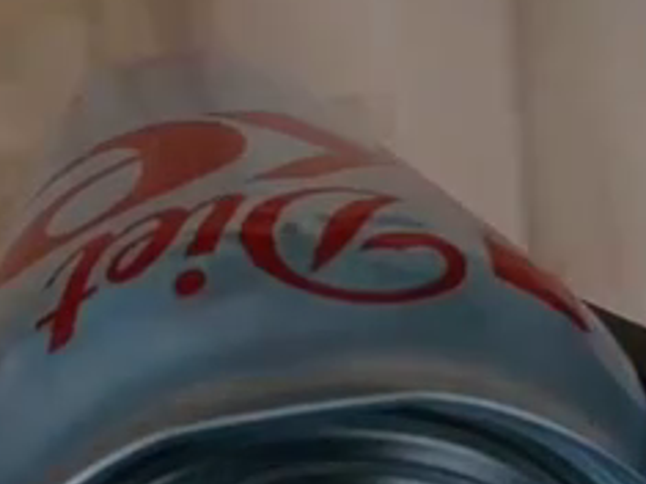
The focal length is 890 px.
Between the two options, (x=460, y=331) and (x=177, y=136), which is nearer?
(x=460, y=331)

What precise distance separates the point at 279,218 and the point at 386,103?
0.930 feet

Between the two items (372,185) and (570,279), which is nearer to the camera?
(372,185)

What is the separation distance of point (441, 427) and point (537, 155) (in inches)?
12.08

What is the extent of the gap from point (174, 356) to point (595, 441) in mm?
33

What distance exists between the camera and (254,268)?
72mm

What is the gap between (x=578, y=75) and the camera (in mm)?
359

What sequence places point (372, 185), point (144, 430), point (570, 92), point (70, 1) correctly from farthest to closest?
point (570, 92)
point (70, 1)
point (372, 185)
point (144, 430)

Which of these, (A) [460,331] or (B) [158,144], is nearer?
(A) [460,331]

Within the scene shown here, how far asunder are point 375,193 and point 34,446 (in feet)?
0.121

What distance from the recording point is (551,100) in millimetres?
359

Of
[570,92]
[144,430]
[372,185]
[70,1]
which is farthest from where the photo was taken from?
[570,92]

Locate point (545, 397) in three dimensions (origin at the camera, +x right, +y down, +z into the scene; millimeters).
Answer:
(16, 12, 72)

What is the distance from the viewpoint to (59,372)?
0.069 m

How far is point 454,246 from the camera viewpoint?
0.254 feet

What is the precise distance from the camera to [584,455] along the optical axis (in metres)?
0.072

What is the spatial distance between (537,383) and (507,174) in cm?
29.8

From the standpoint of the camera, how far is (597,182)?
366 mm

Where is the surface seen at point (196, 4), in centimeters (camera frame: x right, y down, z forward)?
(-5.0, -9.4, 34.3)

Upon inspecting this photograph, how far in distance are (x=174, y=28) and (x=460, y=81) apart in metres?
0.113

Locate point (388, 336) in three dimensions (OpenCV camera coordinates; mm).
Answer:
(5, 7, 69)

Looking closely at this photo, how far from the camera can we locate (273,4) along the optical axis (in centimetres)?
34.5

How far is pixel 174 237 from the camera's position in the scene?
0.250 feet
